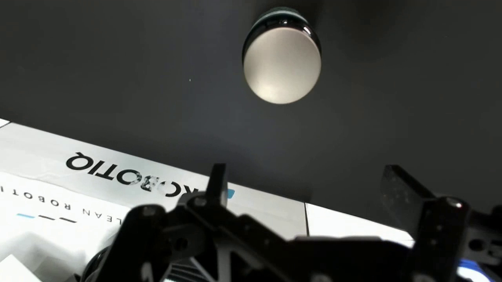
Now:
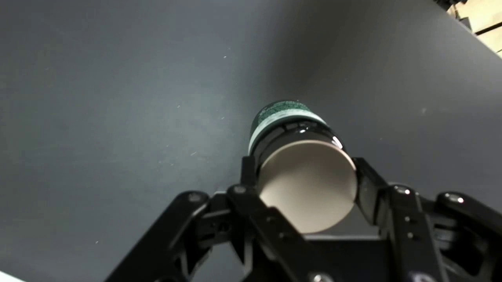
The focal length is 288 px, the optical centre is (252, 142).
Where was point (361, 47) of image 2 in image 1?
out of view
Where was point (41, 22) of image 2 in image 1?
out of view
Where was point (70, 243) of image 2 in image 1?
[156, 90]
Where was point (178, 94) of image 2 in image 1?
out of view
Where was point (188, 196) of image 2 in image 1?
on the gripper
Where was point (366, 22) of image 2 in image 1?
out of view
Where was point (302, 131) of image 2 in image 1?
moved
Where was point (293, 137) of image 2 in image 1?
moved
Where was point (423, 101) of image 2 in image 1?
out of view
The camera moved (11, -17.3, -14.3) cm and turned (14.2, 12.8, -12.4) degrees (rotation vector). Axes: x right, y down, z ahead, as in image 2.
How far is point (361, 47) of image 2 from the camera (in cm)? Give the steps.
In image 1: out of view, so can't triangulate
Depth ≈ 40.6 cm
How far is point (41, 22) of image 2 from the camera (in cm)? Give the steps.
In image 1: out of view, so can't triangulate
Depth ≈ 37.7 cm
